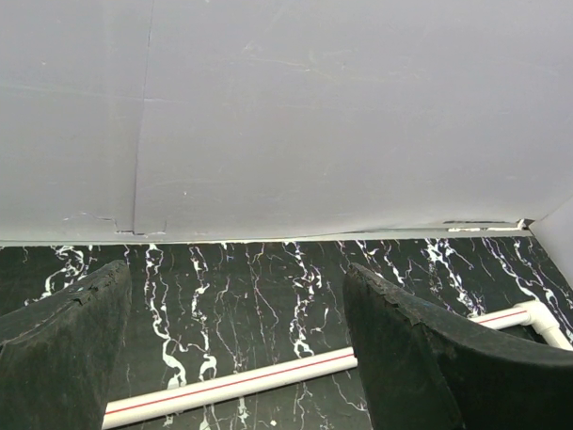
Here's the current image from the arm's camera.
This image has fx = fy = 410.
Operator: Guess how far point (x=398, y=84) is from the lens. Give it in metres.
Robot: 0.486 metres
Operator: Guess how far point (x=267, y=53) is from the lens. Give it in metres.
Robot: 0.403 metres
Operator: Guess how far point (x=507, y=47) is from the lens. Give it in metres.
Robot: 0.491 metres
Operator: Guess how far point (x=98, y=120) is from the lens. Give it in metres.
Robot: 0.404 metres
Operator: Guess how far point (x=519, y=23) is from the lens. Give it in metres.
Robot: 0.471 metres
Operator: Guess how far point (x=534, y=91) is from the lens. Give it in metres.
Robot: 0.564 metres
